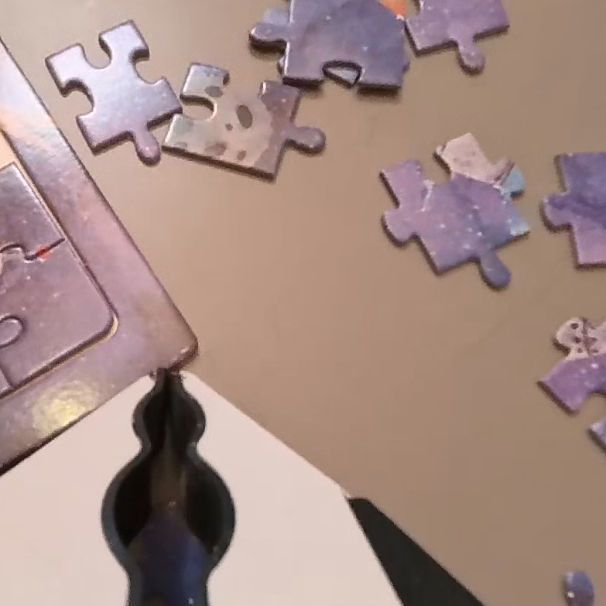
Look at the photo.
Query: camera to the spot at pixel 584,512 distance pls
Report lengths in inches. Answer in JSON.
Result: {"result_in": 6.3}
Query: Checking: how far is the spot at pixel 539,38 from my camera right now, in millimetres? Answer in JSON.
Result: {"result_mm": 209}
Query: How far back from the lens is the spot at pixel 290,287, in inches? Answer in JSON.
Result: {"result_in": 6.6}
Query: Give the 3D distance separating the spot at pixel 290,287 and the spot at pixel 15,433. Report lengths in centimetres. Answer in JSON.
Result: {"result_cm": 7.9}
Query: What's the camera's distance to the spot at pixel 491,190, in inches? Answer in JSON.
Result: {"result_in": 7.4}
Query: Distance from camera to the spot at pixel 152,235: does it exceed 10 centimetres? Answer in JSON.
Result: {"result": true}
